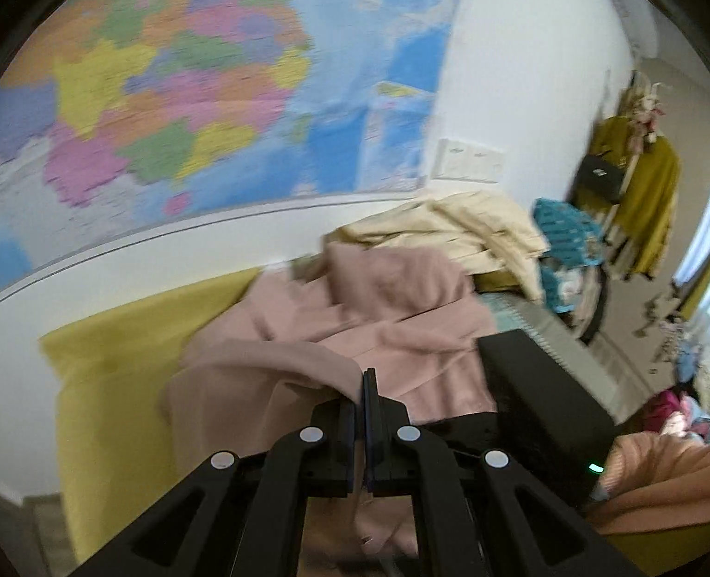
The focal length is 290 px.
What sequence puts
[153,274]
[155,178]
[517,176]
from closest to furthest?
[155,178] → [153,274] → [517,176]

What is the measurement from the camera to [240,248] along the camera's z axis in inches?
16.36

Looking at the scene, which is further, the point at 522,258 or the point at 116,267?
the point at 522,258

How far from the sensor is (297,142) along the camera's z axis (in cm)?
35.3

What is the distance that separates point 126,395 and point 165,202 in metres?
0.27

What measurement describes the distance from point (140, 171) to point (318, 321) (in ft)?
1.06

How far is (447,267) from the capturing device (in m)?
0.43

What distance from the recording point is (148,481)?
191 mm

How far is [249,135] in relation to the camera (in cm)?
31.9

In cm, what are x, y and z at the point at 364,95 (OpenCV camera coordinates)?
(1.3, -28.3, 34.9)

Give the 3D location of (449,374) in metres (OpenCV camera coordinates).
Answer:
(0.121, 0.108, 0.338)

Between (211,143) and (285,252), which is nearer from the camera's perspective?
(211,143)

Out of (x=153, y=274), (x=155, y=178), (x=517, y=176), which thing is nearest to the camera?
(x=155, y=178)

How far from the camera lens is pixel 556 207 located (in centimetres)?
76.0

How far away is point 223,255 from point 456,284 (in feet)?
1.20

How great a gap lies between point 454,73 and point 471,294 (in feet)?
1.36

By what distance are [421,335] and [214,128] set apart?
38.0 centimetres

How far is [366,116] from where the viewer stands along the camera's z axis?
37.4 centimetres

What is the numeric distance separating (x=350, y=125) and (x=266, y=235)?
20.8cm

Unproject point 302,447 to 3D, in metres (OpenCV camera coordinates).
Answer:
(-0.014, 0.043, 0.068)

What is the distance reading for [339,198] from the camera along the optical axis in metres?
0.44

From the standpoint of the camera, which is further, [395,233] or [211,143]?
[395,233]

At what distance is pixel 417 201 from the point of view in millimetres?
502
